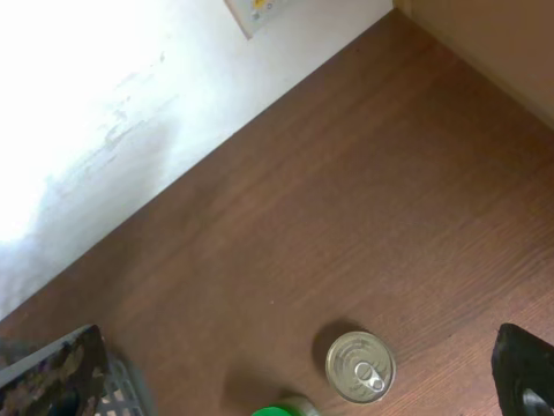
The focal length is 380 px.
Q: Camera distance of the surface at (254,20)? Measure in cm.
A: 46.9
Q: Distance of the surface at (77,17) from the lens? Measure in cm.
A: 37.2
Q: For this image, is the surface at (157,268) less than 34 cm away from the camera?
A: no
